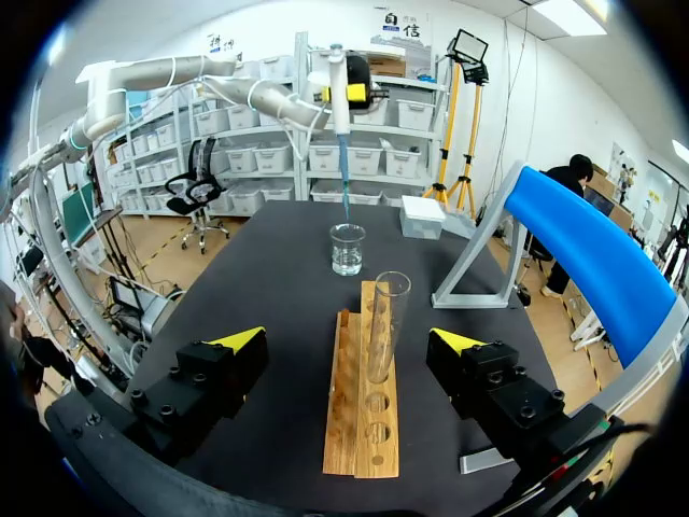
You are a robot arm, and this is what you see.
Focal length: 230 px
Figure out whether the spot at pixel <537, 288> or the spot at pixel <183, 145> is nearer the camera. the spot at pixel <537, 288>
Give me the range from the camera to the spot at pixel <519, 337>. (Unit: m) 0.30 m
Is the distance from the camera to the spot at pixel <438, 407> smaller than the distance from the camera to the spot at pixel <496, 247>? yes
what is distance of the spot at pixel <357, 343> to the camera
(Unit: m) 0.29 m
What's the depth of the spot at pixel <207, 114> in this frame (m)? 1.50 m
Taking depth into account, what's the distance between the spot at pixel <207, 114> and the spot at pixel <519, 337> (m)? 2.45 m
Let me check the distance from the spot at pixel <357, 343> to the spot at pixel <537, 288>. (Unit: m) 2.07 m
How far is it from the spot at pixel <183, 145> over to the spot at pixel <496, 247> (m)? 3.50 m
